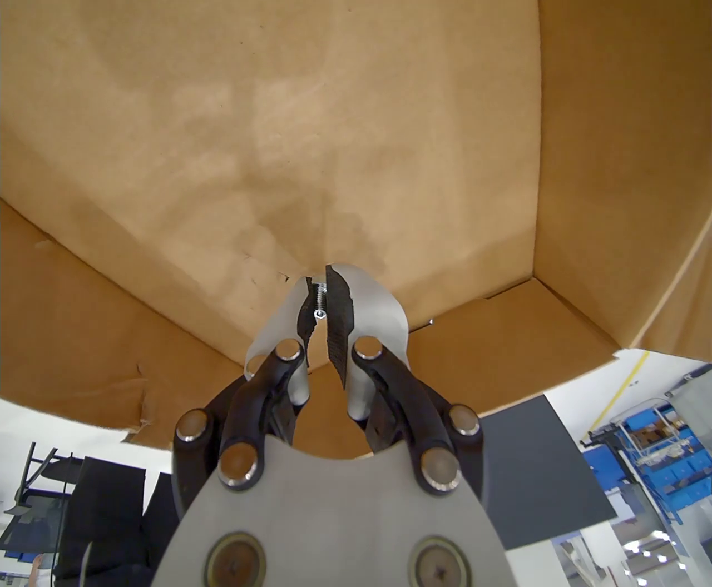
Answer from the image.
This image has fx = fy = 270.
- the spot at (564,85) camera range (millimeters): 87
- range to the spot at (523,162) (millimeters): 116
- camera range to the spot at (448,263) (millimeters): 152
